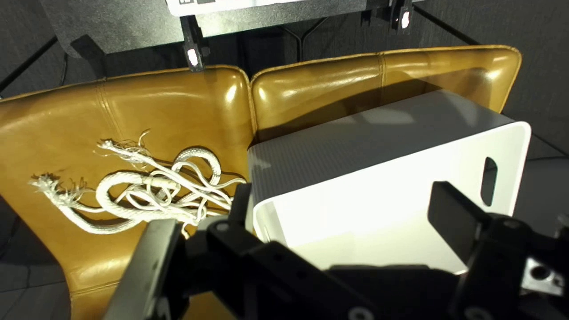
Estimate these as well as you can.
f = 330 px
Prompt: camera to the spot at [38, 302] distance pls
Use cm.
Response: 160.3 centimeters

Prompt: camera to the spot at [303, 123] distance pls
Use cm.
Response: 55.9 centimeters

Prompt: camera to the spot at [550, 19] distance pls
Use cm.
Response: 129.9 centimeters

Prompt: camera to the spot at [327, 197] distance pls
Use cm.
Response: 62.2 centimeters

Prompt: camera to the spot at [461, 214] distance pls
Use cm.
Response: 13.3 centimeters

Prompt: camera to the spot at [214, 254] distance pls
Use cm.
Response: 11.2 centimeters

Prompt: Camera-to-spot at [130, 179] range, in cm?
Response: 56.6 centimeters

